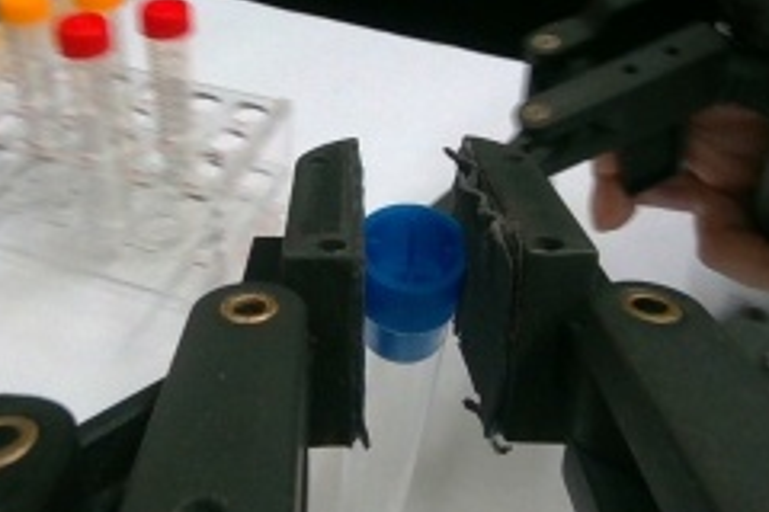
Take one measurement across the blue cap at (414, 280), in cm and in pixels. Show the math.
Physical size ≈ 2.0 cm
Opposite edges: (414, 206), (414, 360)
Size in the image = 360 − 206 = 154 px
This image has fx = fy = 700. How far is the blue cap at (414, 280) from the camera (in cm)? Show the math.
Distance = focal length × physical size ÷ size in the image = 700 × 2.0 ÷ 154 = 9.1 cm
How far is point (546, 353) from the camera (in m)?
0.073
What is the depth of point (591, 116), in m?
0.158
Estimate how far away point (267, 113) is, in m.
0.325
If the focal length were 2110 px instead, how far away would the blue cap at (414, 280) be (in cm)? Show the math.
Distance = focal length × physical size ÷ size in the image = 2110 × 2.0 ÷ 154 = 27.4 cm
